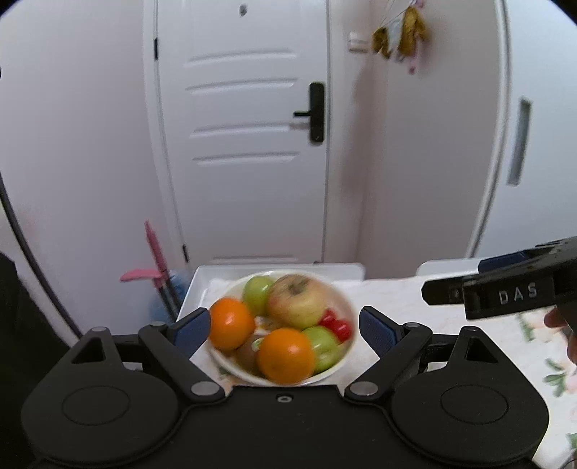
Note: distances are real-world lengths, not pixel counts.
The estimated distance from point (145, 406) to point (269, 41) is 125 centimetres.
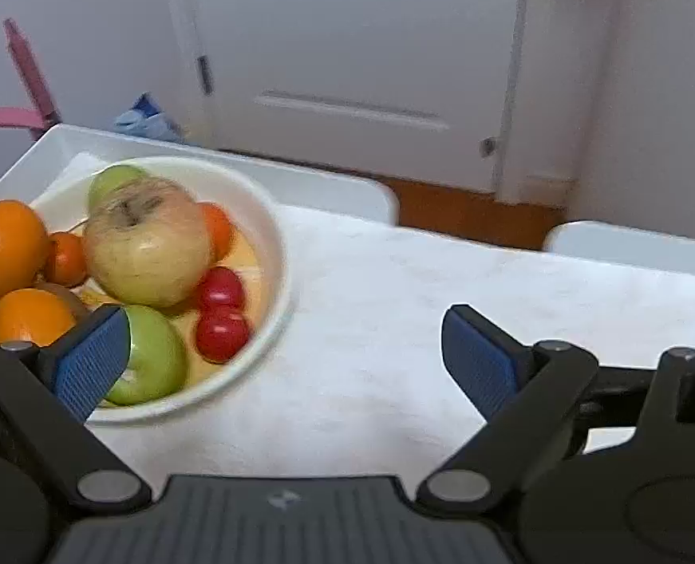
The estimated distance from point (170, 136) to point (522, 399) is 103 centimetres.
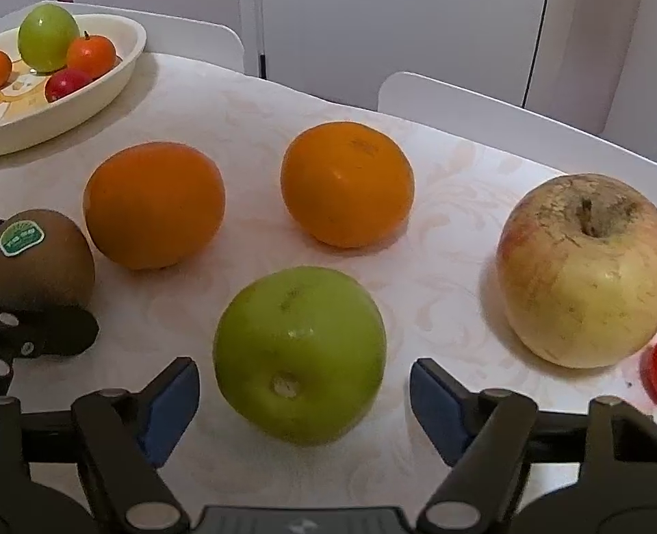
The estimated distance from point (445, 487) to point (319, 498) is 9 centimetres.
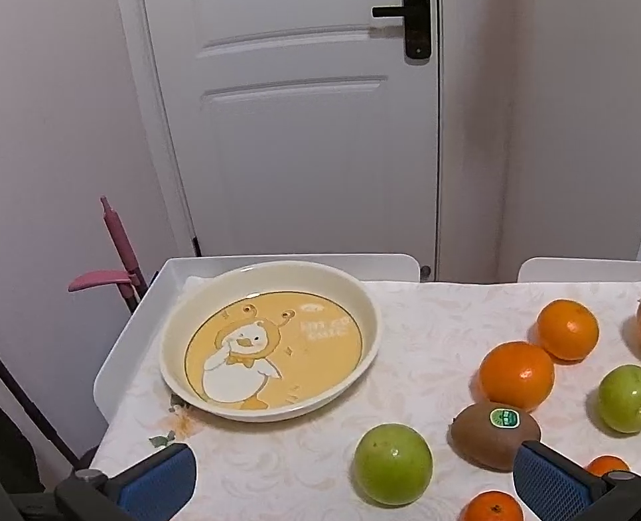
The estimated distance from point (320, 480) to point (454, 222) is 121 centimetres.
